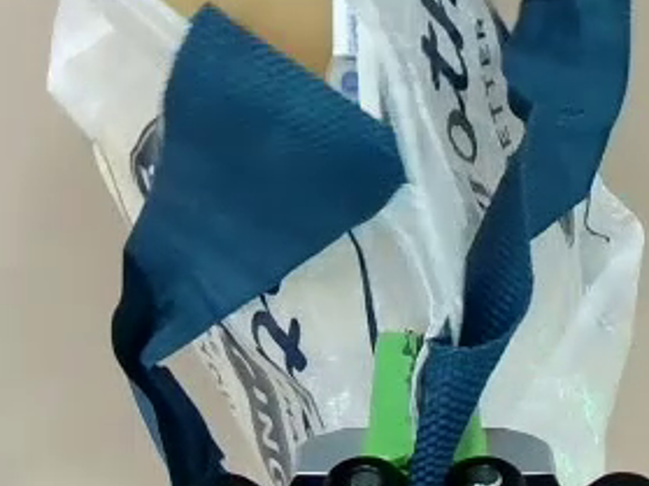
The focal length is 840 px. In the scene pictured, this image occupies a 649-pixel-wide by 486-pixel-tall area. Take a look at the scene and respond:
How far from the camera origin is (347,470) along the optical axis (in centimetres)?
10.9

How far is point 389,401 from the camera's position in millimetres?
123

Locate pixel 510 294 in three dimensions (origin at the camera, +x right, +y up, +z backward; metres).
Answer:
(0.029, -0.008, -0.129)

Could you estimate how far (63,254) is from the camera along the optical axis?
430 mm

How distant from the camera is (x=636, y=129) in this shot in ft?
1.344

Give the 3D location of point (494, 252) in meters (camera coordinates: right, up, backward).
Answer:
(0.026, -0.002, -0.129)

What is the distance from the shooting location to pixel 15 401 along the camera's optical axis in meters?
0.455

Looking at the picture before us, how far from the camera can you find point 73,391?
0.453 m

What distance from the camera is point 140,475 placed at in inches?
18.38

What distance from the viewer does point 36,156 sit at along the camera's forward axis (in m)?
0.415

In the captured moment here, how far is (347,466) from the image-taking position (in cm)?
11.0
